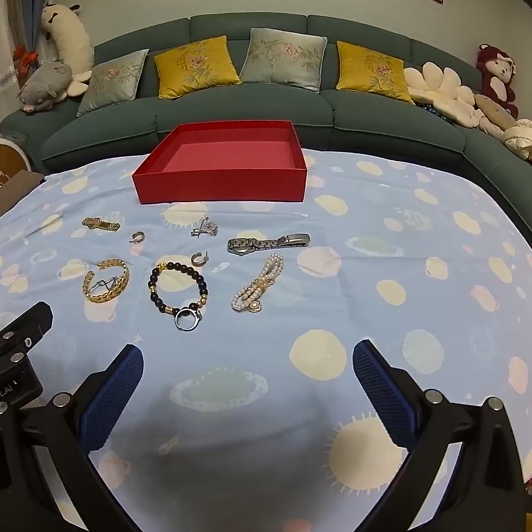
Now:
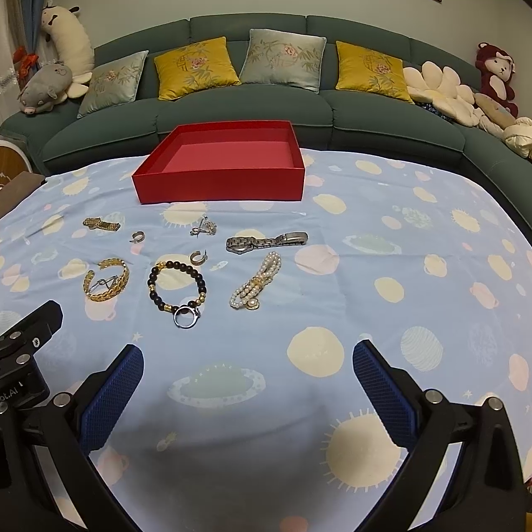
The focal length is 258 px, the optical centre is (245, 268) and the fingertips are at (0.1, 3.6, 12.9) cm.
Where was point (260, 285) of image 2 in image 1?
[262, 288]
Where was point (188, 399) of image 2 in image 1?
[190, 402]
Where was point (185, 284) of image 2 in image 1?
[186, 285]
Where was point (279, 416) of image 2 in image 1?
[282, 420]
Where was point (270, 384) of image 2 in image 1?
[272, 387]
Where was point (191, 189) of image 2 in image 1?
[192, 189]
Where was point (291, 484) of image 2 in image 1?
[293, 487]
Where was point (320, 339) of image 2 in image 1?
[323, 342]
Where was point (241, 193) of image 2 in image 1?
[243, 194]
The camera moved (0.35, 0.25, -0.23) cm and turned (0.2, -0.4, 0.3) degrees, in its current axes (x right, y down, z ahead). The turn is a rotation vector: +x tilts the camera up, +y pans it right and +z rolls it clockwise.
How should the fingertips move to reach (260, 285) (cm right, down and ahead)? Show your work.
Match in image 1: (262, 288)
Lens distortion: small
Corrected for the turn = (262, 288) rotated by (-0.2, 0.4, -0.3) degrees = (264, 289)
Shift in x = 264 - 260 = 4 px, too small to triangulate
Estimated depth ≈ 23.6 cm
Right of the camera = (x - centre x) · depth / focal length = (260 - 245) · 23.6 / 258 = 1.4 cm
Down from the camera = (y - centre y) · depth / focal length = (285 - 268) · 23.6 / 258 = 1.6 cm
Offset = (right, down, depth) - fingertips = (1.4, 1.6, 23.6) - (0.1, 3.6, 12.9) = (1.3, -2.0, 10.7) cm
Between the fingers? no
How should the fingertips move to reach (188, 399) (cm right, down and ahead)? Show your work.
Match in image 1: (190, 402)
Lens distortion: too large to triangulate
Estimated depth ≈ 17.3 cm
Right of the camera ≈ -4.3 cm
Down from the camera ≈ 9.9 cm
Offset = (right, down, depth) - fingertips = (-4.3, 9.9, 17.3) - (0.1, 3.6, 12.9) = (-4.4, 6.3, 4.4) cm
Between the fingers? no
